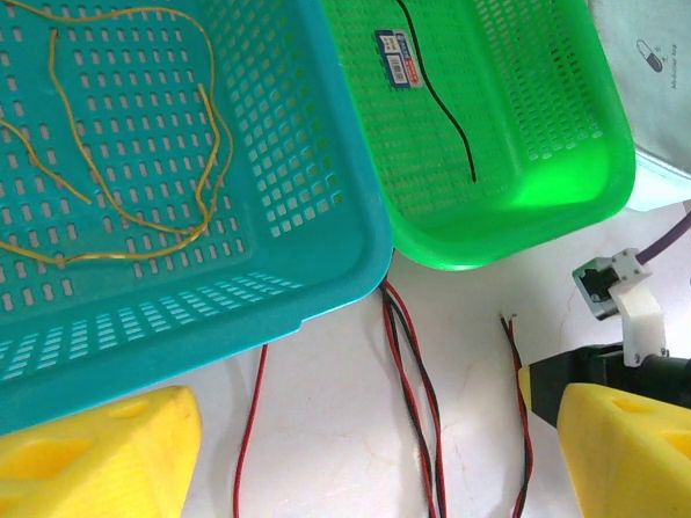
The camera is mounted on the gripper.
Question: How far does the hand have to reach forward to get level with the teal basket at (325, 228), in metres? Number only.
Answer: 0.165

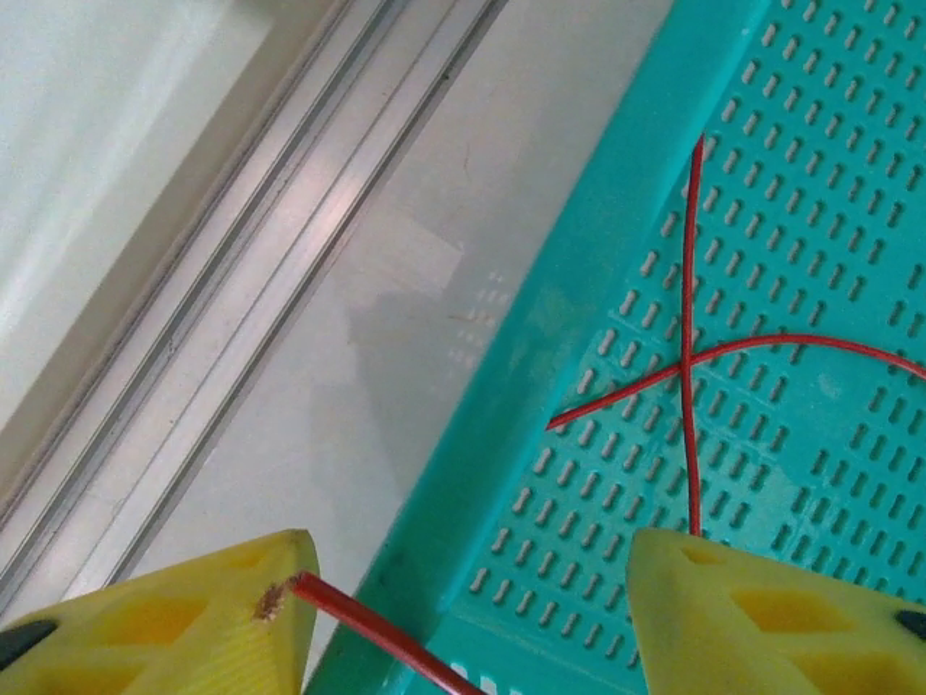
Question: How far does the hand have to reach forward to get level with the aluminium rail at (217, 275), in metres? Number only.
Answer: 0.109

